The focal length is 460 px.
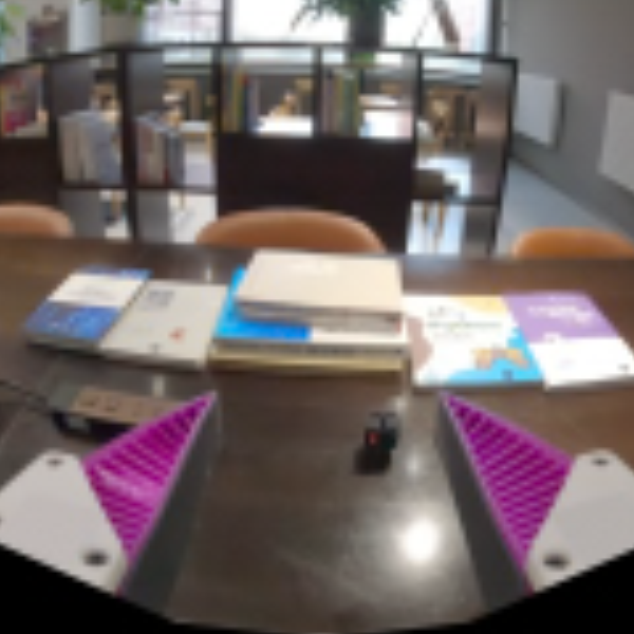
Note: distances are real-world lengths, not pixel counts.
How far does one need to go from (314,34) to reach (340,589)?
578.3 centimetres

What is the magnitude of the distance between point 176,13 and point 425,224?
4.785 m

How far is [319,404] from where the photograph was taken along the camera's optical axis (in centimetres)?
60.4

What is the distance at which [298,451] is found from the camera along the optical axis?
533 millimetres

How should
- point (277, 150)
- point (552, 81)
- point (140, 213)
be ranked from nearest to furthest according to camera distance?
point (277, 150)
point (140, 213)
point (552, 81)

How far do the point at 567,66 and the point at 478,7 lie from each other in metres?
2.077

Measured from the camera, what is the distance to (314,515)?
1.497 feet

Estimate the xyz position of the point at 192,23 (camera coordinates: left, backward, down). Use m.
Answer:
(1.766, -5.271, -3.944)

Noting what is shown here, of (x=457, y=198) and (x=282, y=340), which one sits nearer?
(x=282, y=340)

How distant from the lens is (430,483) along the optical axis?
0.491 m

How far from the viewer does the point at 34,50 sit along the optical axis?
4657 mm

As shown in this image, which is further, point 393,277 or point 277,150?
point 277,150

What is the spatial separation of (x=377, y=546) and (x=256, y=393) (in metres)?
0.274

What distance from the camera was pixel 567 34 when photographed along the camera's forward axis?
3538mm

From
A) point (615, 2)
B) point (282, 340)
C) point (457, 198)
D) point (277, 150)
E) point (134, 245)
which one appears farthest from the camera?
point (615, 2)

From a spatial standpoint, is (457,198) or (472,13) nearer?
(457,198)

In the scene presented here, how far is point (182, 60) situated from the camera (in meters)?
5.090

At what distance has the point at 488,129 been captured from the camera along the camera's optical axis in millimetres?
1870

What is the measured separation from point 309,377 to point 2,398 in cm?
44.9

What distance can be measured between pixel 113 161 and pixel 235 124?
69.0 centimetres

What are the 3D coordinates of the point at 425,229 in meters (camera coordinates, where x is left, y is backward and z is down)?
(-0.808, -3.336, -0.631)

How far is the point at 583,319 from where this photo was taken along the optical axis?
0.740 meters

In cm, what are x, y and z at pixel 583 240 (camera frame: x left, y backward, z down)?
(-69.2, -104.6, -16.8)
